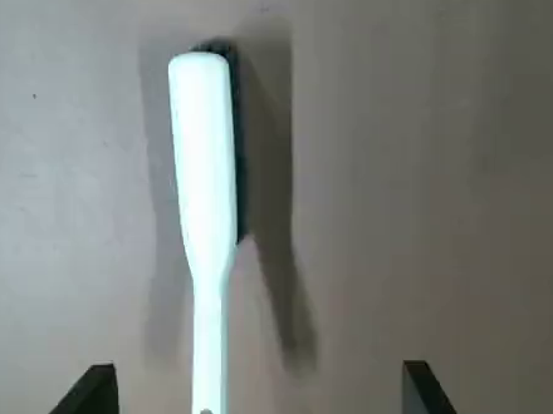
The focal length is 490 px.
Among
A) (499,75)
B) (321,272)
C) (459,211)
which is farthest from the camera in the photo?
(321,272)

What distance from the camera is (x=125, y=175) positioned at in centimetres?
38.2

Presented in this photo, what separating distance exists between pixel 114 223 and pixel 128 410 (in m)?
0.180

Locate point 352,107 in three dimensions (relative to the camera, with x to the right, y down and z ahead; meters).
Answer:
(0.055, -0.072, 0.347)

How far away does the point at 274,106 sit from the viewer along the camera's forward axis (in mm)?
353

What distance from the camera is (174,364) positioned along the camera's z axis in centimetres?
42.7

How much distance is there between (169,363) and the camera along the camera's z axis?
0.428 metres

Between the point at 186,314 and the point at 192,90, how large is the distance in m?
0.195

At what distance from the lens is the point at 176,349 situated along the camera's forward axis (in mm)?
422

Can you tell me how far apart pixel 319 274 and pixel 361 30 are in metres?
0.186

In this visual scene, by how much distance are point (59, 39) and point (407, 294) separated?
0.327 metres

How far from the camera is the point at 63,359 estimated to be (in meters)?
0.439

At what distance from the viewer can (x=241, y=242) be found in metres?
0.387

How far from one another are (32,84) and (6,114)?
3.3 cm

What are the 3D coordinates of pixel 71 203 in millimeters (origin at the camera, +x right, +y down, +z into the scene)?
(-164, -3, 394)

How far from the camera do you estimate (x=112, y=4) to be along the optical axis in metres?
0.345

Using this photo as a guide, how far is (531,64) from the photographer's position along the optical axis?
0.325 m

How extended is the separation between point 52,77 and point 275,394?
316 millimetres

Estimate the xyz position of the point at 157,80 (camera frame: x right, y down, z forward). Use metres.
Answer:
(-0.087, -0.093, 0.358)

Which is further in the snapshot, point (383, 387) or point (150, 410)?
point (150, 410)

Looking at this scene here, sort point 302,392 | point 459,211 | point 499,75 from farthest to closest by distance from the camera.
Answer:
point 302,392, point 459,211, point 499,75

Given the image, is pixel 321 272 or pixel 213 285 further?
pixel 321 272

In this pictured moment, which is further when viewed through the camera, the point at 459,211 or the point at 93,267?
the point at 93,267
